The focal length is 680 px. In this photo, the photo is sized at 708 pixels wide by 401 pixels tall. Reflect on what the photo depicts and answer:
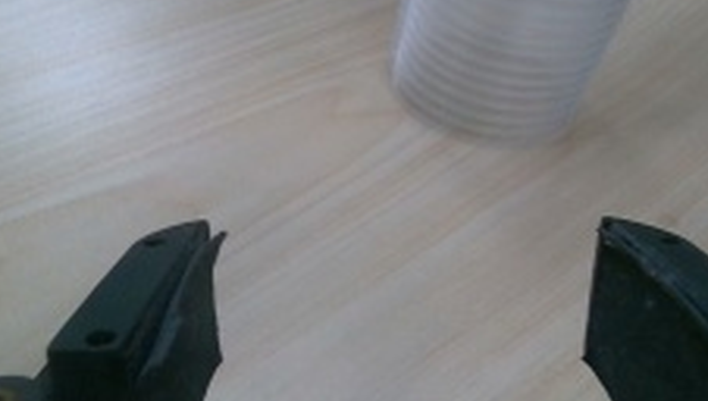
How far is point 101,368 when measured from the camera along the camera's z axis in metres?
0.064

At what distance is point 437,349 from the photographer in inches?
6.87

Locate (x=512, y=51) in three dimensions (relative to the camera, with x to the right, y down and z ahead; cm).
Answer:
(4.8, -4.5, 20.9)

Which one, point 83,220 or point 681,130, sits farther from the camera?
point 681,130

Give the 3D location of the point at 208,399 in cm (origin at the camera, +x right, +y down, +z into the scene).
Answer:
(-3.4, 4.6, 15.6)

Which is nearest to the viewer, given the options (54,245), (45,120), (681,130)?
(54,245)

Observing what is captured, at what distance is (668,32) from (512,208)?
0.150 metres

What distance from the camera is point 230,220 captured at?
7.65 inches

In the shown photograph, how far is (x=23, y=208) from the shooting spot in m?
0.186

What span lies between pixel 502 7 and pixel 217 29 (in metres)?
0.112

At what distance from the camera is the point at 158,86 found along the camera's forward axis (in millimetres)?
231

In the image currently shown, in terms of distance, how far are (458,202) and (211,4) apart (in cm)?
13.1

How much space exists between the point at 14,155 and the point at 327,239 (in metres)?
0.097

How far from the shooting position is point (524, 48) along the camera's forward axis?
208mm

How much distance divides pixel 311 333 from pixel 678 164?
0.495ft

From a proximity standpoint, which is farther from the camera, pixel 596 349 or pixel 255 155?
pixel 255 155

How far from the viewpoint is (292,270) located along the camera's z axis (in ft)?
0.607

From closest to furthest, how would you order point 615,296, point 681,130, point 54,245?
point 615,296 < point 54,245 < point 681,130

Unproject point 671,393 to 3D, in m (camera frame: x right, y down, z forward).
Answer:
(0.038, 0.023, 0.081)

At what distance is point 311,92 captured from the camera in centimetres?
24.1

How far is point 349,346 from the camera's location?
17.1 centimetres

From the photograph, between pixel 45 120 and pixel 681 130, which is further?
pixel 681 130

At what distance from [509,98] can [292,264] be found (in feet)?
0.294
